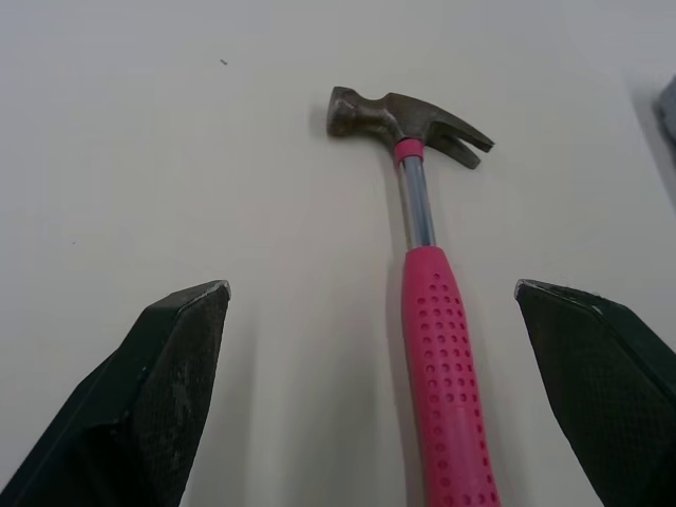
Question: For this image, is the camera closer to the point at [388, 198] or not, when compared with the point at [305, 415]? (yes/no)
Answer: no

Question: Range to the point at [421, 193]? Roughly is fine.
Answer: The camera is separated from the point at [421, 193] by 169 mm.

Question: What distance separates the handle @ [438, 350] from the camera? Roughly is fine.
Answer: The handle @ [438, 350] appears at a camera distance of 137 mm.

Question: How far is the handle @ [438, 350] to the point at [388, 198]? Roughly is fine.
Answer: Measured point to point, the handle @ [438, 350] and the point at [388, 198] are 70 mm apart.

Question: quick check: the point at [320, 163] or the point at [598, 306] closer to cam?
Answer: Between the point at [320, 163] and the point at [598, 306], the one closer to the camera is the point at [598, 306].

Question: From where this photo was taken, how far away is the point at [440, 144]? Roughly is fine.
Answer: In this image, the depth of the point at [440, 144] is roughly 194 mm.

